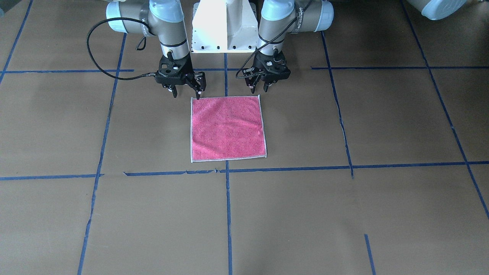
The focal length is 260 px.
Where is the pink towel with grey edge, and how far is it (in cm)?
(223, 128), 88.8 cm
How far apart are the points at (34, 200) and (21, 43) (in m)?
0.63
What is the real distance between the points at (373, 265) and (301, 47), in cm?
80.1
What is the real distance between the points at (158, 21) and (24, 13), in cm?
82.0
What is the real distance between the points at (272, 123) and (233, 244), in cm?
40.7
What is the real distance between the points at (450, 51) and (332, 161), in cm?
74.1
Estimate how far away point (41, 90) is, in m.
0.92
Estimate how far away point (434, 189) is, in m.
0.84
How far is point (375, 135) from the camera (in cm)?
91.1
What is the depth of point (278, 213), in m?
0.79
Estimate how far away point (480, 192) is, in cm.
84.5
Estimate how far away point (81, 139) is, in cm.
85.6
